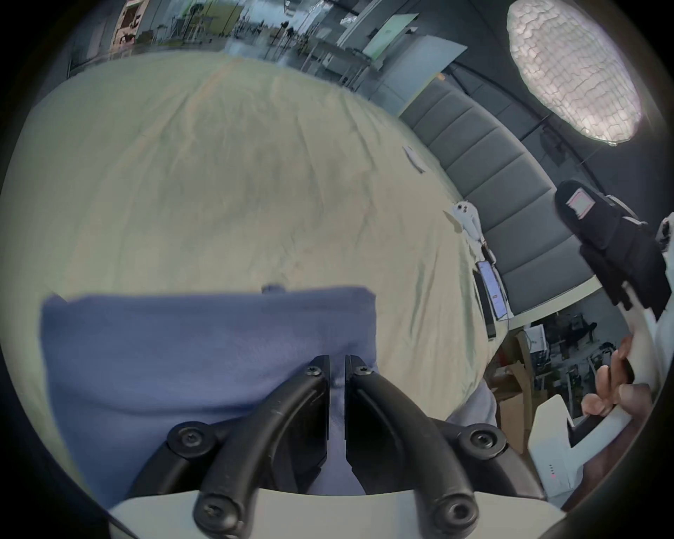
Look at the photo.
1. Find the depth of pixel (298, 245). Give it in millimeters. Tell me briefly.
From the viewpoint of this photo, pixel (298, 245) is 186 mm away.
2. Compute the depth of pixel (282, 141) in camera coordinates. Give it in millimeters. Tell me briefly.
Along the camera's viewing axis, pixel (282, 141) is 243 mm out.
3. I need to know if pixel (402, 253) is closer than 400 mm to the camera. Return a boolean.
true
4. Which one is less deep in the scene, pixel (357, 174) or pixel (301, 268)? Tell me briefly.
Comparing pixel (357, 174) and pixel (301, 268), the smaller distance from the camera belongs to pixel (301, 268).
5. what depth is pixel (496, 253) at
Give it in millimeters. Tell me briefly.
Pixel (496, 253) has a depth from the camera of 553 mm.
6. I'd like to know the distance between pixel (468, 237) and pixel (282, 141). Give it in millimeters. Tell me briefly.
The segment joining pixel (468, 237) and pixel (282, 141) has a length of 525 mm.
